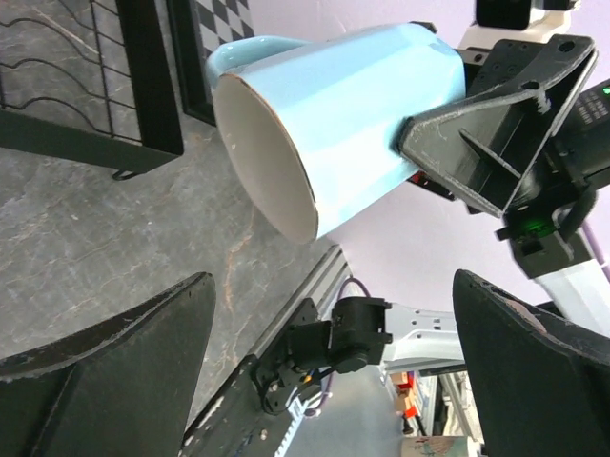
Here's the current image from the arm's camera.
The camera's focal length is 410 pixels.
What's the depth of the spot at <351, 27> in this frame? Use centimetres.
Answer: 70.9 cm
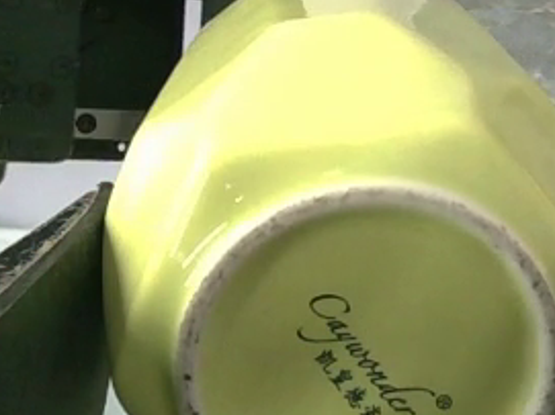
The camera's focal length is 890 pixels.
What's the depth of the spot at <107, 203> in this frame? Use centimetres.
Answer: 13.3 cm
